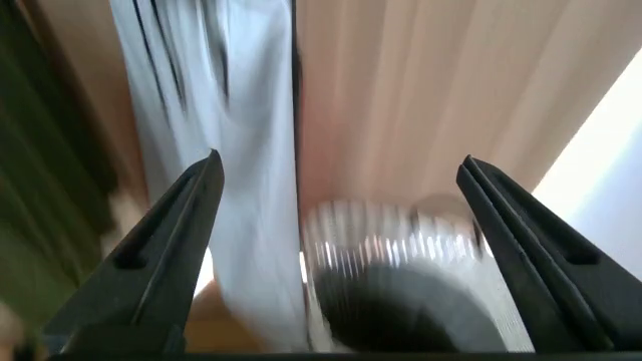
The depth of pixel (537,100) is 749mm.
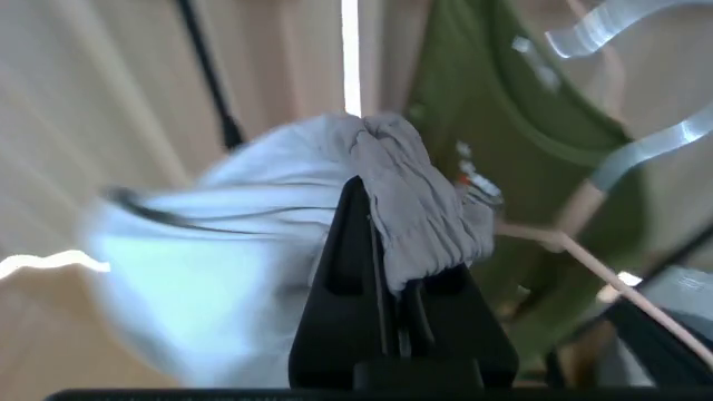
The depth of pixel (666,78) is 496mm.
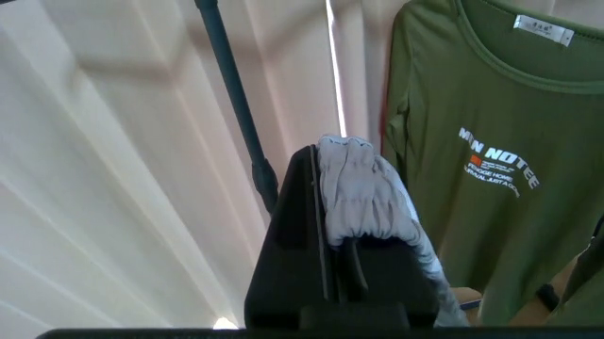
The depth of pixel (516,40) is 347mm.
